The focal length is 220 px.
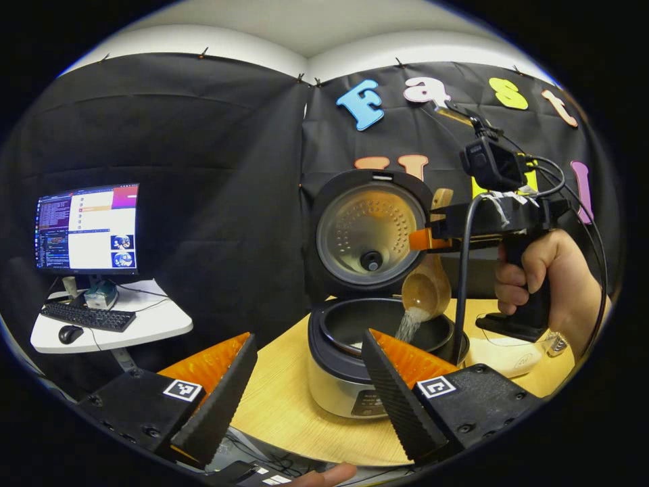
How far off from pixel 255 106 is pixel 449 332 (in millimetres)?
1117

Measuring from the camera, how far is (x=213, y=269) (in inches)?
30.41

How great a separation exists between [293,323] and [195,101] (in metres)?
1.238

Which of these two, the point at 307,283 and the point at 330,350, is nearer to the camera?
the point at 330,350

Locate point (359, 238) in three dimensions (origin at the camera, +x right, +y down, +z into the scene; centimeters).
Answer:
(5.7, -0.9, 34.7)

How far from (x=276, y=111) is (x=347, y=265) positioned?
96.5cm

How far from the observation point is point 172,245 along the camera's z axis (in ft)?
2.216

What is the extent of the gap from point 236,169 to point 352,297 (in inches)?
29.78

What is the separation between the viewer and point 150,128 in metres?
0.474

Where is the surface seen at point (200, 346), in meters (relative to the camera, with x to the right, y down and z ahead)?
(-0.542, 0.522, 0.732)

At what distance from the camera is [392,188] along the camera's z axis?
0.302m

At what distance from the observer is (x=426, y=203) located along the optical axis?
30.9 centimetres

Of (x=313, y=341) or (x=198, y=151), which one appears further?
(x=198, y=151)

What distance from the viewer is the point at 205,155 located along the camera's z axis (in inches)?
27.11

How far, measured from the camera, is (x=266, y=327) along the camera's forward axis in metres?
0.917

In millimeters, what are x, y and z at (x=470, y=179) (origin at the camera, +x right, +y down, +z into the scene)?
(522, -256, 606)

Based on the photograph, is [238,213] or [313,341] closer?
[313,341]

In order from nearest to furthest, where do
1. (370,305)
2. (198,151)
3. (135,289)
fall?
(370,305)
(135,289)
(198,151)

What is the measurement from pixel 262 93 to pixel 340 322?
1117mm

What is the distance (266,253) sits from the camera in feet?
2.949

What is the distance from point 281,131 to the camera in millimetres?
894

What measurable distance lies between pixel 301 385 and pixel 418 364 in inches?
11.34

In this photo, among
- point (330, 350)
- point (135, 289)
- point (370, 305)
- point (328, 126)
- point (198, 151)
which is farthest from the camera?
point (328, 126)
